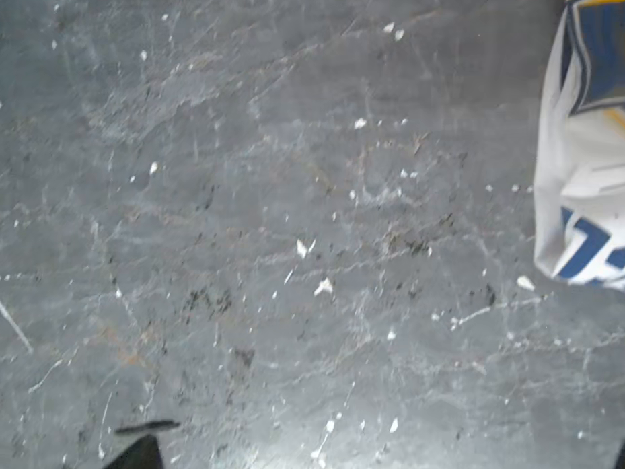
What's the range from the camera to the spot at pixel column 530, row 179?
Approximately 21.7 cm.

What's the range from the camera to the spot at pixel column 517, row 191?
Approximately 21.9 cm.

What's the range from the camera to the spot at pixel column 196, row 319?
Approximately 29.1 cm.

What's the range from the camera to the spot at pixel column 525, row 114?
Approximately 21.6 cm.

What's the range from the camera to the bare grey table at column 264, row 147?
Approximately 27.1 cm.

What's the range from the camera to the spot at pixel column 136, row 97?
Approximately 30.0 cm.

